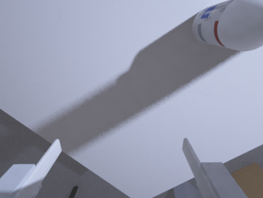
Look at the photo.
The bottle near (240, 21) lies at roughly 16cm from the camera.
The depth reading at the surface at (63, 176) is 191cm.
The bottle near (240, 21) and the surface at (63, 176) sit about 231cm from each other.
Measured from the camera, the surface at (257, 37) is 15cm away.
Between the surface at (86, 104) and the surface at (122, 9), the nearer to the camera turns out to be the surface at (122, 9).
